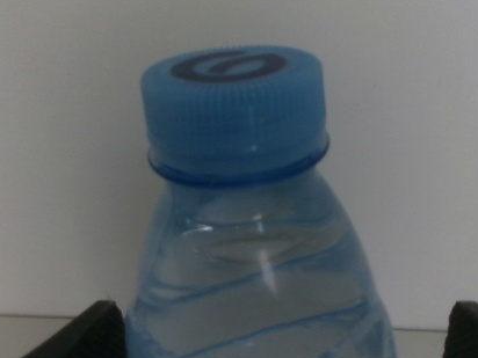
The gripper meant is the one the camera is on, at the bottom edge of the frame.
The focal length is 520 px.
Looking down the gripper's axis, the fingertips are behind the bottle at (250, 270) by 12 centimetres.
With respect to the fingers, the bottle at (250, 270) is located on the left.
